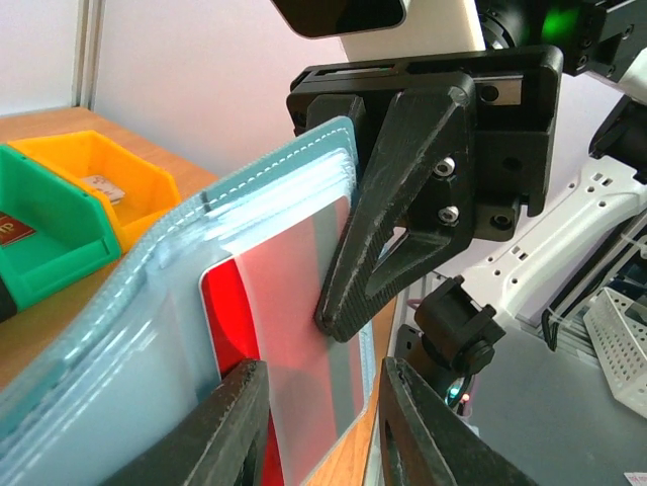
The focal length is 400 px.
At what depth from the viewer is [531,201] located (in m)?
0.148

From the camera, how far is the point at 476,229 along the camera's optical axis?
15.9 cm

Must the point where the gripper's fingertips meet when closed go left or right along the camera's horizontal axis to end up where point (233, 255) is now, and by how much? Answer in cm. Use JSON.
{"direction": "left", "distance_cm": 1.9}

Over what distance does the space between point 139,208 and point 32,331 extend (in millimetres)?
234

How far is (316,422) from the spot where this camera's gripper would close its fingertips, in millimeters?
35

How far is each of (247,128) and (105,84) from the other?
31.2 cm

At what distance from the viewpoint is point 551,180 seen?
0.640 meters

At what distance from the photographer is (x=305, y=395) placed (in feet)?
0.372

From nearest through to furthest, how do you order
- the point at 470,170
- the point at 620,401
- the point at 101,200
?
the point at 470,170 < the point at 101,200 < the point at 620,401

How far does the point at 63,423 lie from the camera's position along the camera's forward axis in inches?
2.39

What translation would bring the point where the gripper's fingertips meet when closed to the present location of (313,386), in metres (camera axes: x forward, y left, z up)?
(0.021, 0.003, -0.009)

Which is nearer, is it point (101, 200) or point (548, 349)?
point (101, 200)

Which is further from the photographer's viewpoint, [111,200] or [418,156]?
[111,200]

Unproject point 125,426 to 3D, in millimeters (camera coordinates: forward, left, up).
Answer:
(67, 33, -32)

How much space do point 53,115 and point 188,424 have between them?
2.741 ft

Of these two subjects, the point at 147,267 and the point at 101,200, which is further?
the point at 101,200

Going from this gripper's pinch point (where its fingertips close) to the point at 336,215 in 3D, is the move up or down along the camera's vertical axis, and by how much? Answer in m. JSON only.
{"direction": "up", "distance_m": 0.041}

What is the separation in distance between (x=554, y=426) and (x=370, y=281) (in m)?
0.565

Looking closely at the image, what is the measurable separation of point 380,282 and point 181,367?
6.9 centimetres

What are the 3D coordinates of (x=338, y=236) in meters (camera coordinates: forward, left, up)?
(0.114, -0.005, 0.001)

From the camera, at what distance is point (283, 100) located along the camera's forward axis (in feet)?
2.274

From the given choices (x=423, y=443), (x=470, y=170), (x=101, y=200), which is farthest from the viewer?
(x=101, y=200)

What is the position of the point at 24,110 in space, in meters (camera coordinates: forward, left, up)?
(0.691, 0.521, 0.228)

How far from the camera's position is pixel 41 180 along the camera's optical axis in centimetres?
44.1

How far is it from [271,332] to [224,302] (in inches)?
0.70

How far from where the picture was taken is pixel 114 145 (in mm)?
546

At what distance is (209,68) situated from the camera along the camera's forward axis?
2.317ft
